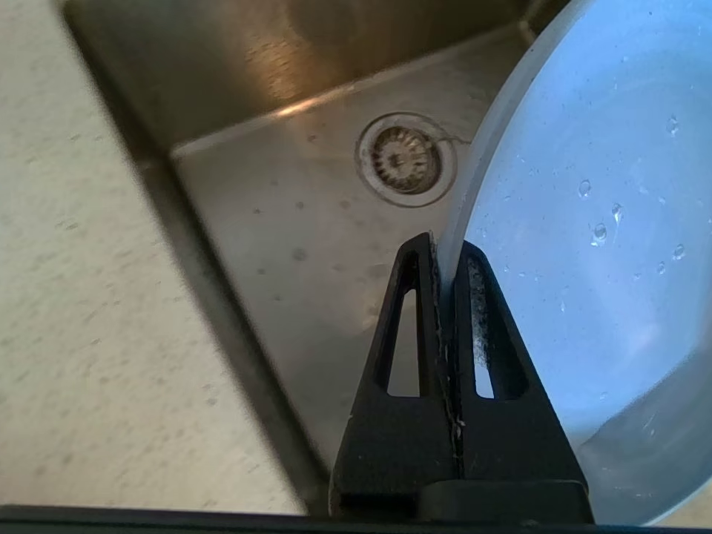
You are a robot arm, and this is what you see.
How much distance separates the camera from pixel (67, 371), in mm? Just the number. 259
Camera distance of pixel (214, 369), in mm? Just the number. 270
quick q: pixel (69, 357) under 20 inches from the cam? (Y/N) Y
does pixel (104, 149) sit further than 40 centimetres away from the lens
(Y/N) N
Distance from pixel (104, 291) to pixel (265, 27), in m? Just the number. 0.267
